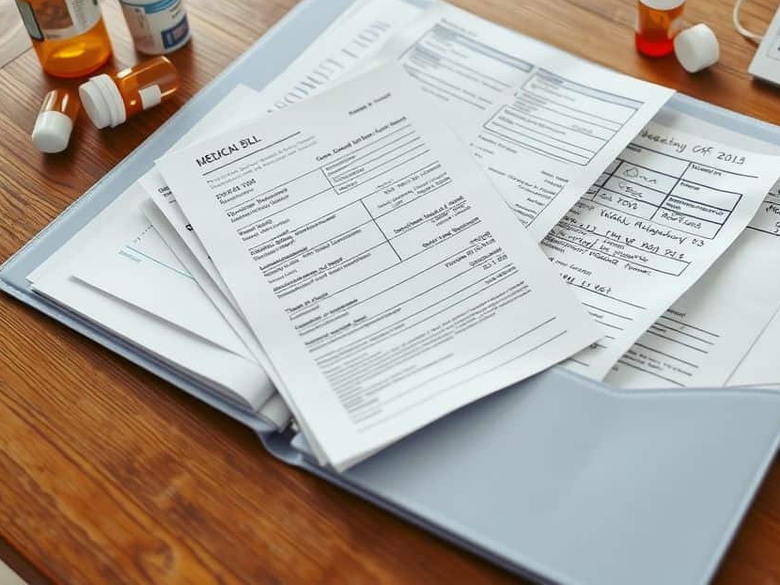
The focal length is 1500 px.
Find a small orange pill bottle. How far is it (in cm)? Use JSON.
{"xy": [57, 2], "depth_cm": 87.8}
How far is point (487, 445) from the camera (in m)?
0.75
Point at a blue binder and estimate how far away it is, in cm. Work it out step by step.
Pixel: (538, 430)
Opposite edges: (90, 191), (747, 495)
Span in pixels = sqrt((747 - 90)^2 + (495 - 191)^2) = 724 px
True span: about 35.8 cm
Depth = focal length * true span / span in pixels = 1500 * 35.8 / 724 = 74.2 cm
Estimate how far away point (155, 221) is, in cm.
83.6
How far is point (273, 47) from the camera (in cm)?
94.6
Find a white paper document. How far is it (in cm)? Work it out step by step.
Pixel: (375, 261)
Opposite edges: (224, 134), (508, 384)
Span in pixels = sqrt((508 - 224)^2 + (384 - 134)^2) = 378 px
True span: about 20.5 cm
Depth = focal length * true span / span in pixels = 1500 * 20.5 / 378 = 81.3 cm
